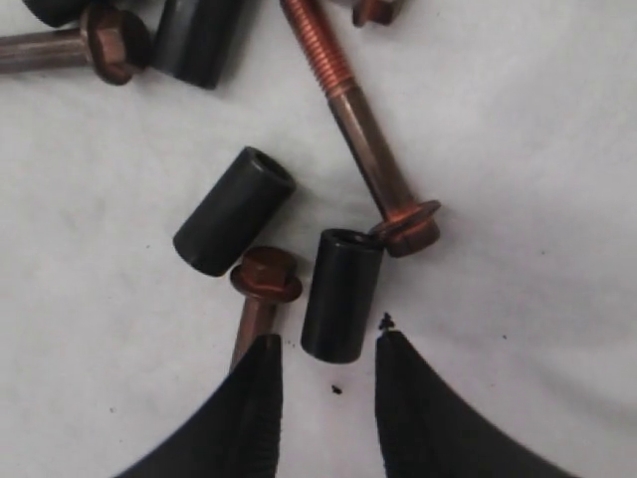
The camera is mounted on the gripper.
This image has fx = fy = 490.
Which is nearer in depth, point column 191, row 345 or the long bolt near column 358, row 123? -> I'd say the long bolt near column 358, row 123.
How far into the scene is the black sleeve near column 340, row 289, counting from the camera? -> The black sleeve near column 340, row 289 sits about 129mm away.
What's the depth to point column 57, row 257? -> The camera is 153mm from point column 57, row 257.
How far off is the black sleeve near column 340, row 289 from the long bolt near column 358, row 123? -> 43mm or so.
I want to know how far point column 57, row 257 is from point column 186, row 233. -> Around 52mm, point to point.
